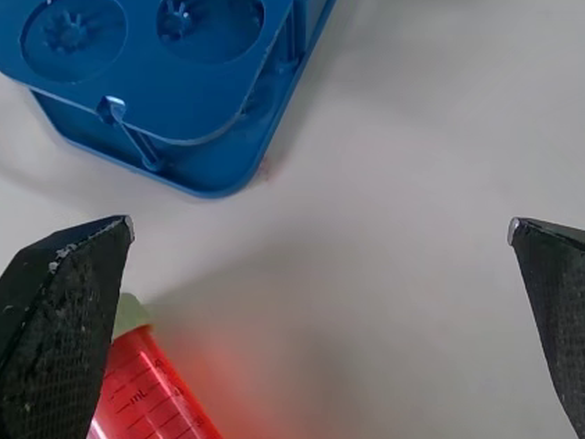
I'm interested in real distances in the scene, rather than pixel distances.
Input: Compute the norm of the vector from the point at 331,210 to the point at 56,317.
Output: 11.5cm
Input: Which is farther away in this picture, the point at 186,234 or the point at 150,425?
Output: the point at 186,234
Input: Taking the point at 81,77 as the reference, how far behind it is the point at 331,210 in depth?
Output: 3.0cm
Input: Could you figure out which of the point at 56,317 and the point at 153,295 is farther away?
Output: the point at 153,295
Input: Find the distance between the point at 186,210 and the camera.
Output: 17.7cm
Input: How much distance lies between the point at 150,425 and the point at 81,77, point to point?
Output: 9.4cm
